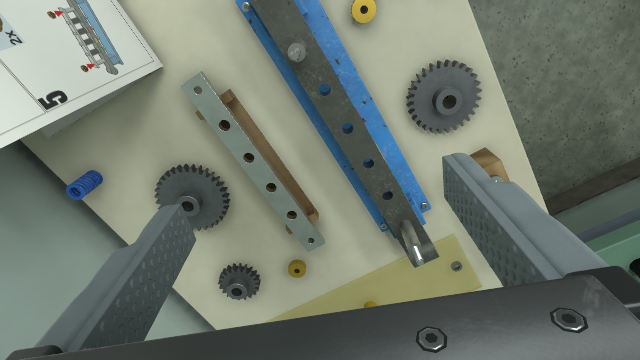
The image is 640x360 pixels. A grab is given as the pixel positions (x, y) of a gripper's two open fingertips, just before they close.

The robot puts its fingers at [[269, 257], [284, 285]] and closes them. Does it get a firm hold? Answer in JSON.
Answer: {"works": false, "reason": "misses"}

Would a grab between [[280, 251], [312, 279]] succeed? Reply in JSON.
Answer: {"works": true}

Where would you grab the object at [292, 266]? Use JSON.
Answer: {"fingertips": [[281, 264], [312, 266]]}

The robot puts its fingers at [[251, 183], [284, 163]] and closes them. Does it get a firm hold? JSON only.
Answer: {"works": true}

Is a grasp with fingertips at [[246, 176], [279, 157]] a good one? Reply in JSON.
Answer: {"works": true}

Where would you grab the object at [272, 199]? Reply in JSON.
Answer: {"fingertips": [[234, 162], [293, 173]]}

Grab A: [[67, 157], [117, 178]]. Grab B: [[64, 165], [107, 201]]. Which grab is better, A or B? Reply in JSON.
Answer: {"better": "B", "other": "slips"}

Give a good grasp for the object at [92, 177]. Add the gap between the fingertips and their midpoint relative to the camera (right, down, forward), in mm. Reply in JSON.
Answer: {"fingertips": [[75, 168], [102, 193]], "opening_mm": 45, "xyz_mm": [-313, 2, 479]}

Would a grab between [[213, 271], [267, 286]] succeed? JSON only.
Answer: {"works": true}

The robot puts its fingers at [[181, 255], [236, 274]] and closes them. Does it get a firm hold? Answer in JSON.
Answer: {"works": false, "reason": "finger_hits_object"}

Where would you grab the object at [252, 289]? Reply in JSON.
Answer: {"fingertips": [[213, 273], [266, 285]]}

